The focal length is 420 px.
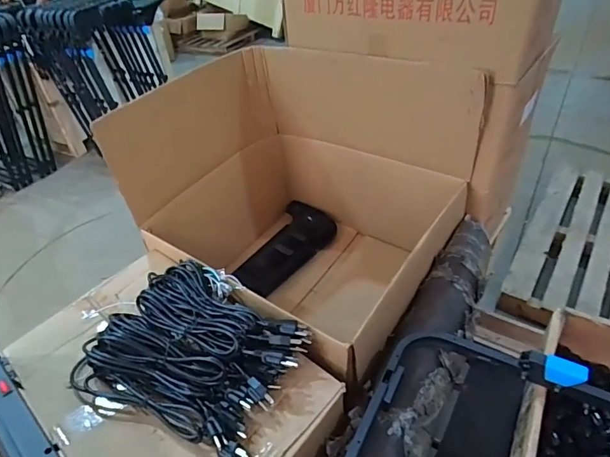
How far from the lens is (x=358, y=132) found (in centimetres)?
113.6

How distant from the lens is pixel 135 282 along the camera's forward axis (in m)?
0.879

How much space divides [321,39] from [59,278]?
6.392 feet

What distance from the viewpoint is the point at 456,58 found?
2.821 feet

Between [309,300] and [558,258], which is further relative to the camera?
[558,258]

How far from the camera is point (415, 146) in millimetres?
1064

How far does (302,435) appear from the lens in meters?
0.611

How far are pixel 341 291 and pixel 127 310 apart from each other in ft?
1.752

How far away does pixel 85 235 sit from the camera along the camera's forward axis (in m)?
2.410

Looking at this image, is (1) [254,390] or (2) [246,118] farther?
(2) [246,118]

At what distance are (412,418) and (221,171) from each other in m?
0.784

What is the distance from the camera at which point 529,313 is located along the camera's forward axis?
1.830 m

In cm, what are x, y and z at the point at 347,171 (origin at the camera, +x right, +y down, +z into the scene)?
(12.1, -16.5, 122.2)

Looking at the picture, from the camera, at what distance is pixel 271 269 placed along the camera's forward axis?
1.185 m

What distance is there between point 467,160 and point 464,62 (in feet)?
0.727

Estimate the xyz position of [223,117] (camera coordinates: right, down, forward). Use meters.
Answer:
(-0.216, -0.294, 1.111)

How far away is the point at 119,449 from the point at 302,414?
281mm

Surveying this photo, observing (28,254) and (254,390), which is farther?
(28,254)

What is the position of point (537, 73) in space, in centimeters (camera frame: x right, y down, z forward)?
(52.7, -35.2, 99.5)

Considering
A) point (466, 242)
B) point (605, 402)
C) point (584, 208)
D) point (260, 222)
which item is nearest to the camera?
point (605, 402)

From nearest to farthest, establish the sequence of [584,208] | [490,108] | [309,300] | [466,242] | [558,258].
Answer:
[490,108] < [466,242] < [309,300] < [558,258] < [584,208]

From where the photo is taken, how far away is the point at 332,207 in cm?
133.8

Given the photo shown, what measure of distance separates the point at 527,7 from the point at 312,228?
727 millimetres
